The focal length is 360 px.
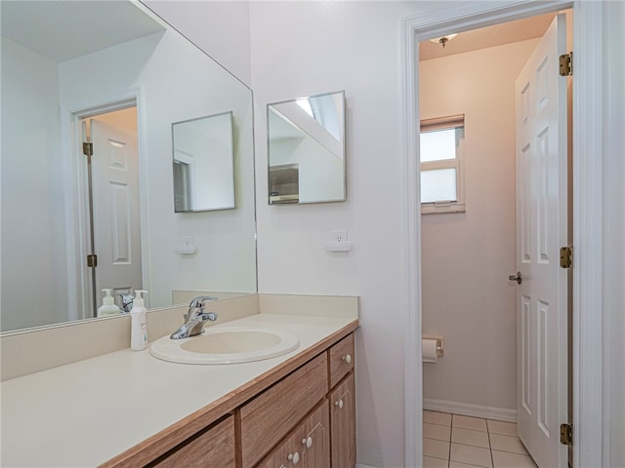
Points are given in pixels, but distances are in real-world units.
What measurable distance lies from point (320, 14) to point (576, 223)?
1.45 meters

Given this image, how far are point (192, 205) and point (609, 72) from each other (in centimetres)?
172

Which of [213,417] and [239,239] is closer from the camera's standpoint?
[213,417]

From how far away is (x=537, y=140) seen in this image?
1.76 m

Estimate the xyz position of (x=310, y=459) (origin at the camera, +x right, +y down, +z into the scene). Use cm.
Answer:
(-1, 71, 113)

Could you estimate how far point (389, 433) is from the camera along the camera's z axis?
160 cm

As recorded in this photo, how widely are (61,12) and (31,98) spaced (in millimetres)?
305

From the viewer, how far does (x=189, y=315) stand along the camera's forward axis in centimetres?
125

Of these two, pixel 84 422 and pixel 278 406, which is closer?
pixel 84 422

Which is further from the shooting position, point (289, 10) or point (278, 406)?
point (289, 10)

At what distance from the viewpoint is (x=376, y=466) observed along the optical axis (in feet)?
5.30

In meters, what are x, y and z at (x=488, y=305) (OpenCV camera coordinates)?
(1.12, 0.46, 2.30)

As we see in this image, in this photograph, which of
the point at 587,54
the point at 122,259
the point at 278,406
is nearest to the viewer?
the point at 278,406

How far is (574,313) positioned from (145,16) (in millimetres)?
1981

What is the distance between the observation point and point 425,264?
247 centimetres

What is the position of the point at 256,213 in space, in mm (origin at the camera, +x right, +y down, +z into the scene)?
(-288, -108, 1858)

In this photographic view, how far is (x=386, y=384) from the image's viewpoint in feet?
5.28

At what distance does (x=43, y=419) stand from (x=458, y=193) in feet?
7.73

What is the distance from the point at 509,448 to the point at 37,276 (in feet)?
7.52

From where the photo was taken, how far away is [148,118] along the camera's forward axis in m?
1.29

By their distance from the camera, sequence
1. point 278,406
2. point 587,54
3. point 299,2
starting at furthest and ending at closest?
point 299,2 → point 587,54 → point 278,406

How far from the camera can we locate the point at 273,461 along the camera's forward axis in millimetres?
929

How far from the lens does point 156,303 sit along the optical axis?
1291 mm
